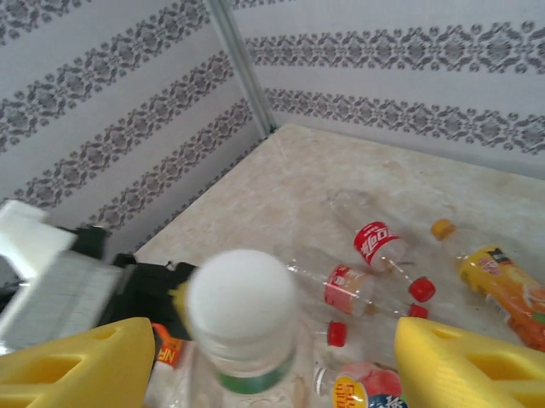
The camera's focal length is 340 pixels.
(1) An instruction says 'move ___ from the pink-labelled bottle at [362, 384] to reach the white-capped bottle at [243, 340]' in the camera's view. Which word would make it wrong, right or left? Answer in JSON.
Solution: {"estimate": "right"}
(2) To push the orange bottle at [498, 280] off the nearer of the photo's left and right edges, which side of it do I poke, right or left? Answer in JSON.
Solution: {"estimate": "left"}
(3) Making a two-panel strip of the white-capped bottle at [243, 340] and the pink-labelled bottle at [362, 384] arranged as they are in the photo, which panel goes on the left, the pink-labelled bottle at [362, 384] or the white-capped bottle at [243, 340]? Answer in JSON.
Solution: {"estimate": "the white-capped bottle"}
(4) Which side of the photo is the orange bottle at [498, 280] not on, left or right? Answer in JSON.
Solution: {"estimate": "left"}
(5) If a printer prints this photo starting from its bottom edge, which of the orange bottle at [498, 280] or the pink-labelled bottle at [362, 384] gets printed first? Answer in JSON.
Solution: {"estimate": "the pink-labelled bottle"}
